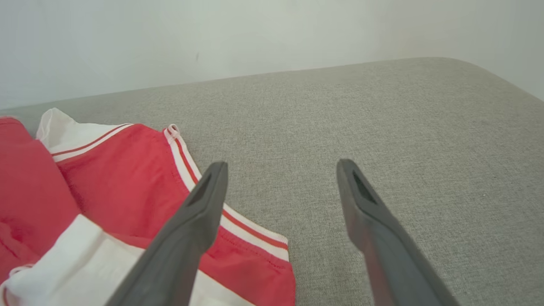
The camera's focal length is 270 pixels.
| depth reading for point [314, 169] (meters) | 0.228 |
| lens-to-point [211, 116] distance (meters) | 0.319 |
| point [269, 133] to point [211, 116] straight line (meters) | 0.082 |
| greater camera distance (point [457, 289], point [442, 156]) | point [442, 156] |
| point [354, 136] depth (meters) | 0.258 |
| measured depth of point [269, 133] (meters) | 0.275 |
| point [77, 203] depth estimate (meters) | 0.223 |
